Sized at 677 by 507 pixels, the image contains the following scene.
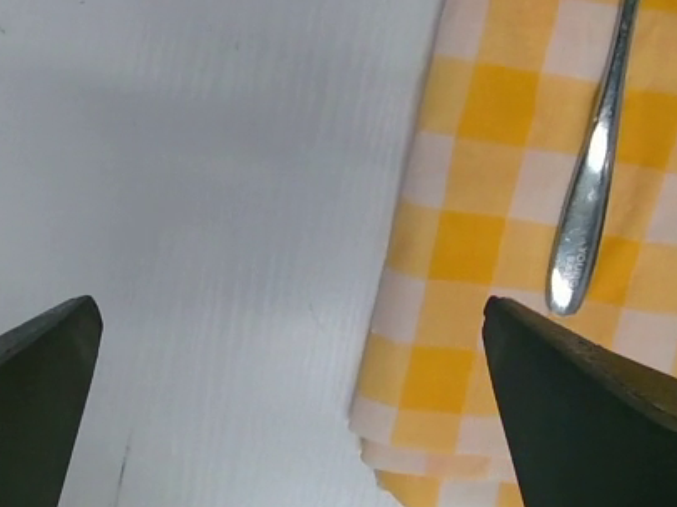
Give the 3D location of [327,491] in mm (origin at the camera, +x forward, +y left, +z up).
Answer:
(271, 5, -97)

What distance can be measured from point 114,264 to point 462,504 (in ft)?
0.544

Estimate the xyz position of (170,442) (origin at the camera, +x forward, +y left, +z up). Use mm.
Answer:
(267, 69, -78)

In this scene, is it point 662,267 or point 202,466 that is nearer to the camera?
point 662,267

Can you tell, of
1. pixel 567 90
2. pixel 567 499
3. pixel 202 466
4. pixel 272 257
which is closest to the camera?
pixel 567 499

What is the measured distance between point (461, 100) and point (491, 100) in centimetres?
1.0

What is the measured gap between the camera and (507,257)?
0.783 ft

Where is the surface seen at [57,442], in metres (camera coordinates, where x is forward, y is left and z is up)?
(0.123, 0.054, -0.036)

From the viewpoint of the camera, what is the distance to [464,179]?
231mm

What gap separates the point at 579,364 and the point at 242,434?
186 millimetres

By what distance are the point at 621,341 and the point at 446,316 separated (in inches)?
2.54

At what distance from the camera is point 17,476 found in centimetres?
10.5

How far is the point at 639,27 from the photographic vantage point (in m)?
0.219

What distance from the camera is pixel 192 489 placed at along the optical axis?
273mm

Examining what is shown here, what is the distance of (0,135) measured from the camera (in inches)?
9.36

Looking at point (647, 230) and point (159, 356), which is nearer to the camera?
point (647, 230)

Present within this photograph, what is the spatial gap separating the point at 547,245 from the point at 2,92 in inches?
8.18

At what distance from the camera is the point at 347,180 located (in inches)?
9.38

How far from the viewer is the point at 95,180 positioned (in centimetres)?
24.1

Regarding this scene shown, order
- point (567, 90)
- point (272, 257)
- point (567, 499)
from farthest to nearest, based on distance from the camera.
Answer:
point (272, 257) > point (567, 90) > point (567, 499)

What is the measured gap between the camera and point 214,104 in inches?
9.17

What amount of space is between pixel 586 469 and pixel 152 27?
19.8 centimetres

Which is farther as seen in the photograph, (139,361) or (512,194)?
(139,361)
